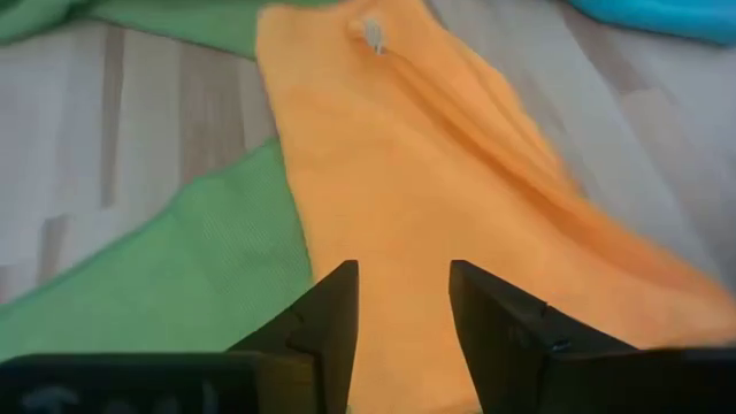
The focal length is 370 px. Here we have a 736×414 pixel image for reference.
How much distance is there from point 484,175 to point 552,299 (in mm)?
82

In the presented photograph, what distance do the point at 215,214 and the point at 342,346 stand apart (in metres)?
0.189

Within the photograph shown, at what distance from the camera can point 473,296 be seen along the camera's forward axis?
88 mm

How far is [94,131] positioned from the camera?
0.268 m

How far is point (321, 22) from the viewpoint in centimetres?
29.8

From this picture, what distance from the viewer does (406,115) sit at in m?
0.253

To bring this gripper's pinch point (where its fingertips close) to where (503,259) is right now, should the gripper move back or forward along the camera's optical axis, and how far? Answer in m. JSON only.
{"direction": "forward", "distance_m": 0.103}

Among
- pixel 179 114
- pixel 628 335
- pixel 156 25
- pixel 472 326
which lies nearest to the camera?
pixel 472 326

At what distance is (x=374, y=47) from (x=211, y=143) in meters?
0.138

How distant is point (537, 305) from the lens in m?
0.076

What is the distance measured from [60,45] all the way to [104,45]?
37 mm

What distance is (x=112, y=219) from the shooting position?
0.783 feet

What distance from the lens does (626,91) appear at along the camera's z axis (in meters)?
0.267

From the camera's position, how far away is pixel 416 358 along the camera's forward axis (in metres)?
0.195

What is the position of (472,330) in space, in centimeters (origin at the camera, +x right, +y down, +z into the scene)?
(2.5, 2.9, 8.9)

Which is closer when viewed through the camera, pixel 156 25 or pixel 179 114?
pixel 179 114

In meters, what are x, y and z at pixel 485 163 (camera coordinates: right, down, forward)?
(0.074, -0.028, 0.237)

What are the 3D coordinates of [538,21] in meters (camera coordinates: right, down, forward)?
(0.137, -0.151, 0.299)

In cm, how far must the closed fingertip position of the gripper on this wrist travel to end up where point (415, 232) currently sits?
11.9

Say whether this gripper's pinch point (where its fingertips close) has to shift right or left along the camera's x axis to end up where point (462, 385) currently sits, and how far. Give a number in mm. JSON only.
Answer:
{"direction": "right", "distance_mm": 37}

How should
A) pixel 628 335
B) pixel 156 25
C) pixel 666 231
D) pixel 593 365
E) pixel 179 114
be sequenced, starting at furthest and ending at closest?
1. pixel 156 25
2. pixel 179 114
3. pixel 666 231
4. pixel 628 335
5. pixel 593 365

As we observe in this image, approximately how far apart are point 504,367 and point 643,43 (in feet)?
1.060

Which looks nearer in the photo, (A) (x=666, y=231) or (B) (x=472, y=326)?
(B) (x=472, y=326)

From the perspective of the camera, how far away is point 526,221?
222 mm

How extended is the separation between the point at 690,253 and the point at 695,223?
0.021 m

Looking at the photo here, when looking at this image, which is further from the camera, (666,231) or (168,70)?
(168,70)

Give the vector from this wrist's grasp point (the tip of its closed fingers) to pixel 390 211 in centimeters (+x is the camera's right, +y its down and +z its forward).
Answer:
(0.3, -1.7, 12.4)
